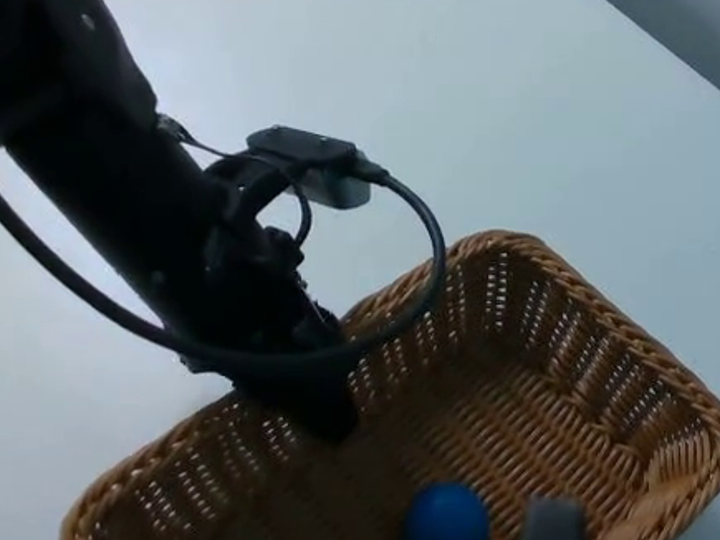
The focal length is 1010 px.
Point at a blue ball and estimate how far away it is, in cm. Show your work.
Position in the image: (447, 519)
Edges: (404, 529), (489, 529)
Apparent size = 489 - 404 = 85 px
True size ~ 4.2 cm
Depth = focal length * true size / apparent size = 1010 * 4.2 / 85 = 49.9 cm
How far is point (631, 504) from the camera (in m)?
0.553
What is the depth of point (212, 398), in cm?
57.5
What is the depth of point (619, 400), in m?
0.568
